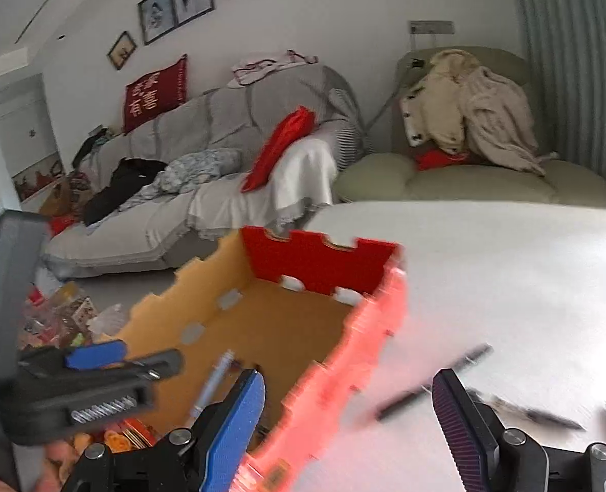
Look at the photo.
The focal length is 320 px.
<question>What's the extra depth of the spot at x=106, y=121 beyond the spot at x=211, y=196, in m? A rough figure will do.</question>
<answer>0.9</answer>
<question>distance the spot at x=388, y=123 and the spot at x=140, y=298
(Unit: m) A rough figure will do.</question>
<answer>1.6</answer>
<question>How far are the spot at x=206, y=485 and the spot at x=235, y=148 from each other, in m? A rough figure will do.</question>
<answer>1.8</answer>
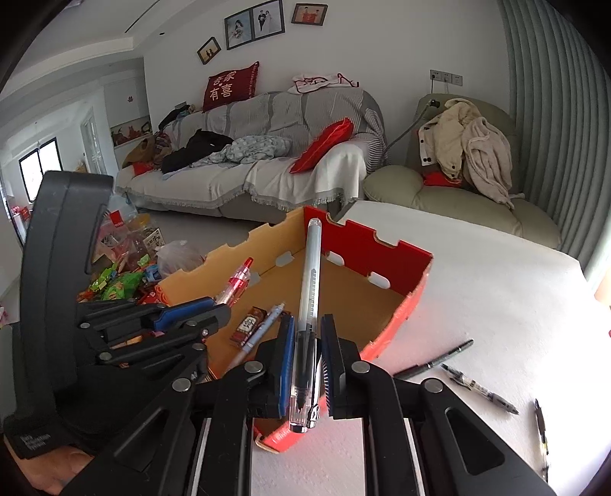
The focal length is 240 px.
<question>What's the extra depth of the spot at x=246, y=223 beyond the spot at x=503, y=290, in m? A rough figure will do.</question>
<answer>1.3</answer>
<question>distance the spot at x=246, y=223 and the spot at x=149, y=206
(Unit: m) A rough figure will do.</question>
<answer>1.2</answer>
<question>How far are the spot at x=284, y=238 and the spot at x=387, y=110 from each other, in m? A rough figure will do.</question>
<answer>1.6</answer>
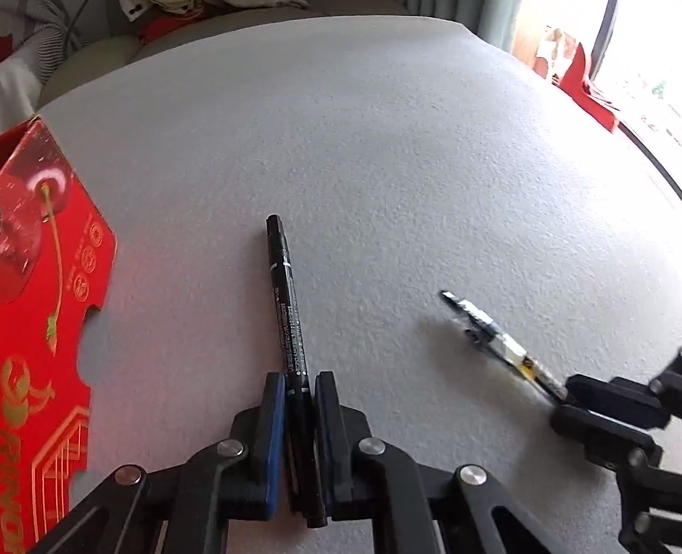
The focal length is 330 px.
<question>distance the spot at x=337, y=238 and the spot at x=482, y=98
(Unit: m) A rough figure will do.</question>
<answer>0.2</answer>
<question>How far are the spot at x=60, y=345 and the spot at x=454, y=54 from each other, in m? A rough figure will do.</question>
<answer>0.5</answer>
